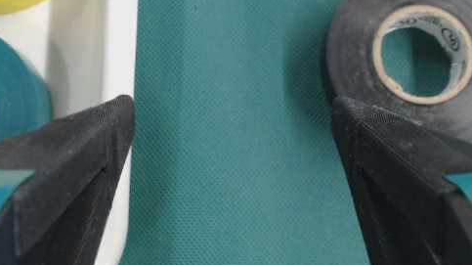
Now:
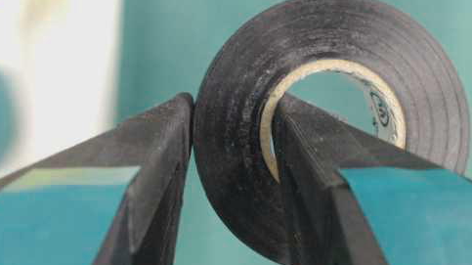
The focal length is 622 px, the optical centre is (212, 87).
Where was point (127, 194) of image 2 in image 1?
on the gripper
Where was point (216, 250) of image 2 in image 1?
[265, 241]
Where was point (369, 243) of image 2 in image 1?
on the gripper
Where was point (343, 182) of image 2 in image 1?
on the gripper
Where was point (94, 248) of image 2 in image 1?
on the gripper
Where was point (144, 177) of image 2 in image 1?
on the gripper
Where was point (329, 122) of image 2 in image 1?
on the gripper
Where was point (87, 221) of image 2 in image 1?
on the gripper
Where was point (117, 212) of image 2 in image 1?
on the gripper
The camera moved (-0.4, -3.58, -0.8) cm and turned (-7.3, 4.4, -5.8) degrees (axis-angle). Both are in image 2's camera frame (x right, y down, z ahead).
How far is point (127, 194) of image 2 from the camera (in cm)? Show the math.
In image 1: it moves with the camera, so can't triangulate
Depth by eye ≈ 8.8 cm
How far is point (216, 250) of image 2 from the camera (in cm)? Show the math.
In image 1: (265, 241)
Lens distortion: small
With the camera's turn undone = (265, 241) rotated by (7.3, -4.4, 5.8) degrees = (205, 161)
Shift in y = 161 - 250 = -89 px
Pixels from centre = 161 - 87 = 74 px
Depth = (focal length · move down - pixels from centre · move ahead) / shift = (622 · (-3.58) - 74 · (-0.8)) / (-89) = (-2226.76 - (-59.2)) / (-89) = -2167.56 / (-89) = 24.4 cm
